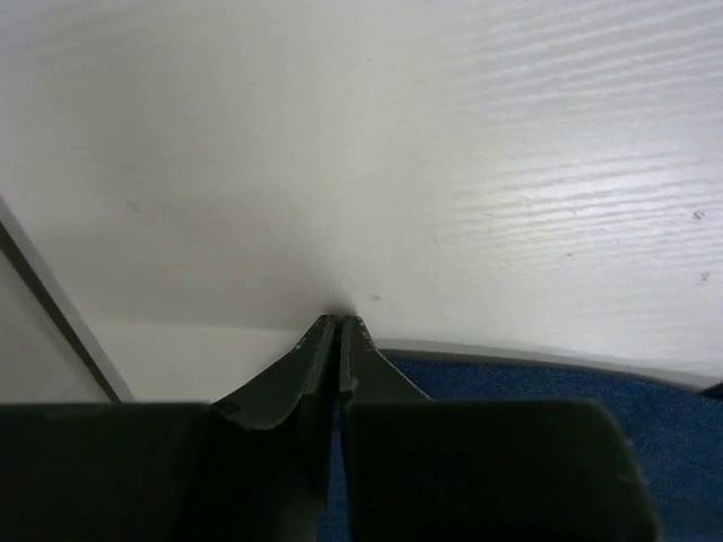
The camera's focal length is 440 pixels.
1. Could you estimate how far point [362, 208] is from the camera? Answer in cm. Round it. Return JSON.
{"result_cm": 13}
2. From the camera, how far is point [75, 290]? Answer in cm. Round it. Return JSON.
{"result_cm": 15}
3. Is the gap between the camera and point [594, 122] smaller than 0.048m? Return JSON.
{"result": false}
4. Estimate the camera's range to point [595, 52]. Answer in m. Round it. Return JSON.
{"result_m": 0.11}
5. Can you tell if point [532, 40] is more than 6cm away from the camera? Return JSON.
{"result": true}
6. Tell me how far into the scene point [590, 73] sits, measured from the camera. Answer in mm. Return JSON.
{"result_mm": 108}
